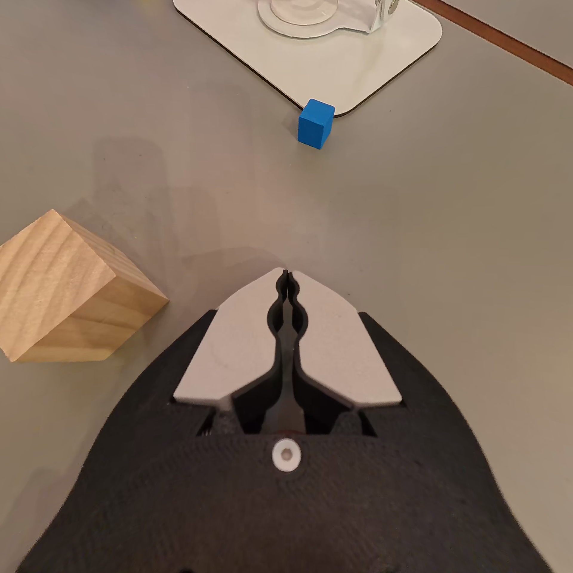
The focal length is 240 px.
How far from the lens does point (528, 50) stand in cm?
21.9

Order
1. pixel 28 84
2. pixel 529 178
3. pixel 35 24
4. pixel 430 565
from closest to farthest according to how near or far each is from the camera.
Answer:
pixel 430 565
pixel 529 178
pixel 28 84
pixel 35 24

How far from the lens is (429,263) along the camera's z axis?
0.531 feet

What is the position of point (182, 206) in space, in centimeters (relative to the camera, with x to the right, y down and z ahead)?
(-7.5, -5.8, 17.4)

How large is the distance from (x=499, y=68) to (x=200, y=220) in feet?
0.96

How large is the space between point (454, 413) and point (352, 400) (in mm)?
26

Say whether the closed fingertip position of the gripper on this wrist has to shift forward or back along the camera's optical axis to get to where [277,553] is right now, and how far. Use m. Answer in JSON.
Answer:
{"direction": "back", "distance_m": 0.106}

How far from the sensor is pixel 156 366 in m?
0.07

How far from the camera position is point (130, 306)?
0.13 m

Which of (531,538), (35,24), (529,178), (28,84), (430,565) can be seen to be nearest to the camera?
(430,565)

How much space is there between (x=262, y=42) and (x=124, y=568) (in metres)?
0.32

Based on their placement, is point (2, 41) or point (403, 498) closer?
point (403, 498)

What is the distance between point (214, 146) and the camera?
189mm

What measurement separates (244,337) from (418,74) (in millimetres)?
273

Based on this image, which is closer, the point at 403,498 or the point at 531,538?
the point at 403,498

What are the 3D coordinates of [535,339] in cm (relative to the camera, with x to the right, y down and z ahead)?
(15.3, 3.3, 14.8)

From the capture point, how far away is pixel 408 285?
15.8cm

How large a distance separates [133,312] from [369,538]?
0.14m

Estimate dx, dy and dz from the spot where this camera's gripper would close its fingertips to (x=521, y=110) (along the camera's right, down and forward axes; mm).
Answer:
(195, -139, 54)

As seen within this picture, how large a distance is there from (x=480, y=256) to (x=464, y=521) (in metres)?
0.17

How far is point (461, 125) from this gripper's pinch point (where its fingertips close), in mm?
194

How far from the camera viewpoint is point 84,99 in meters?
0.20

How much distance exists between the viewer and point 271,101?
20.3 centimetres

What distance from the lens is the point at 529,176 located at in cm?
18.1

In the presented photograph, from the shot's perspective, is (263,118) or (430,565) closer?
(430,565)

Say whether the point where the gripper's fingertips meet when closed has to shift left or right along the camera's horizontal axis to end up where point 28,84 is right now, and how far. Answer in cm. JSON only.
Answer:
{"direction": "left", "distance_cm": 22.2}

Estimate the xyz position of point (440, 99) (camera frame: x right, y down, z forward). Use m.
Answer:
(0.130, -0.158, 0.203)
